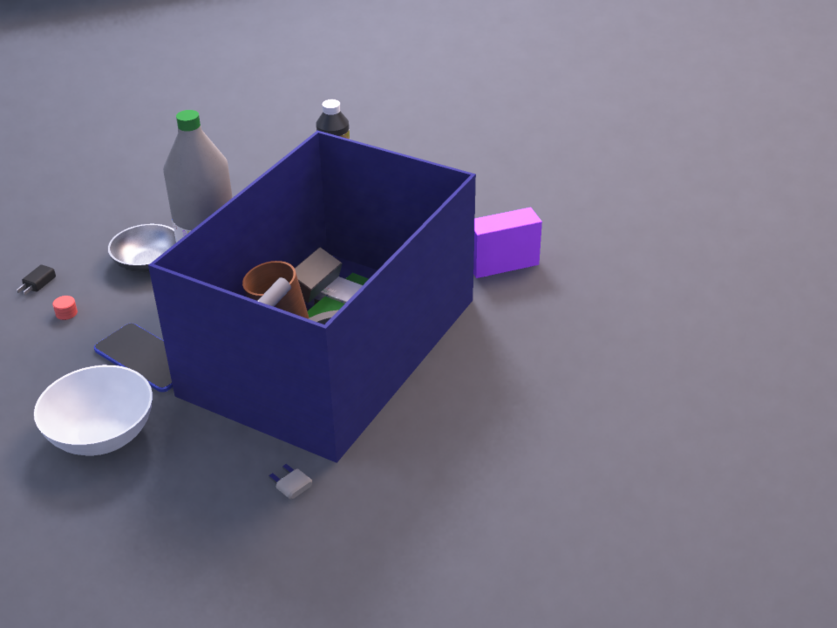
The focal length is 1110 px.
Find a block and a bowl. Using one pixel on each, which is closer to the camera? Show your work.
Block: at (316, 273), depth ≈ 159.6 cm
Bowl: at (140, 246), depth ≈ 176.6 cm
Depths: 159.6 < 176.6
Answer: block
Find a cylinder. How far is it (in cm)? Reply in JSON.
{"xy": [64, 308], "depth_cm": 161.9}
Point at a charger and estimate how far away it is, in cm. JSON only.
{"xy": [37, 279], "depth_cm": 168.1}
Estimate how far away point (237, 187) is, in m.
1.912
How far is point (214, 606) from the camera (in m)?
1.230
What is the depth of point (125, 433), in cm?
137.2
